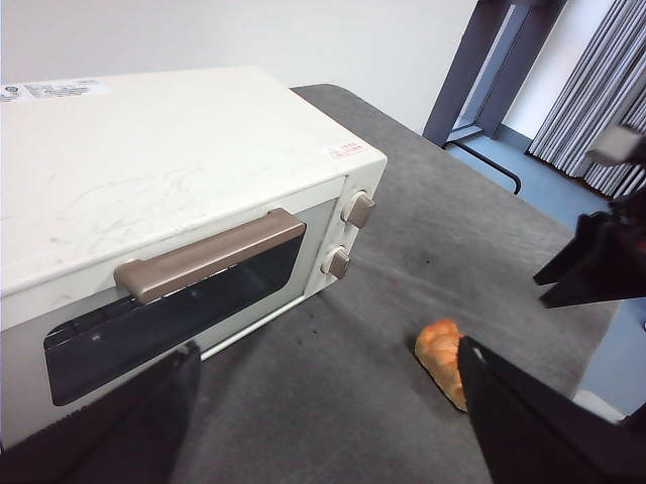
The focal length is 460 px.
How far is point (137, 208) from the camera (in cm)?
29.0
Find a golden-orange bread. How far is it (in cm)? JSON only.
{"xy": [438, 340], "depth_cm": 52.9}
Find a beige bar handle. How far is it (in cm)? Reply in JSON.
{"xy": [148, 279], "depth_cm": 26.6}
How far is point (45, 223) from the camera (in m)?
0.26
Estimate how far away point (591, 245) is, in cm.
37.2
